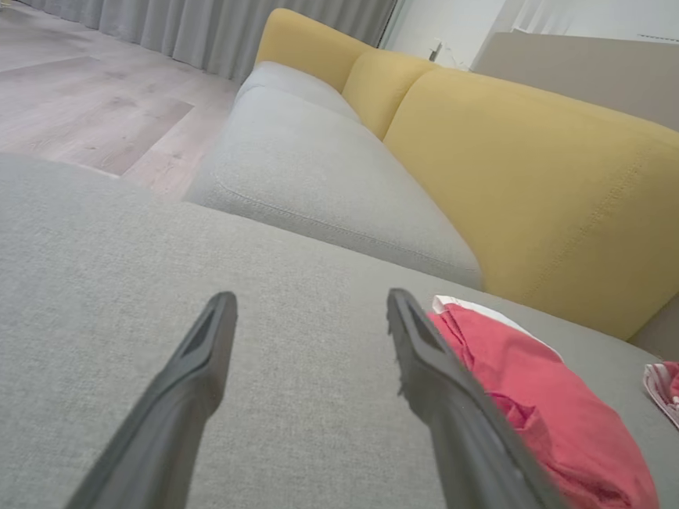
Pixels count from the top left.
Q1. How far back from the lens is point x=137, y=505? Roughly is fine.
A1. It's about 50 millimeters away.

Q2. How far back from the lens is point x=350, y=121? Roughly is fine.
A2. It's about 1472 millimeters away.

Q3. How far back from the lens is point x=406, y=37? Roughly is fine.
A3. It's about 2787 millimeters away.

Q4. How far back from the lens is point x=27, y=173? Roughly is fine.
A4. It's about 349 millimeters away.

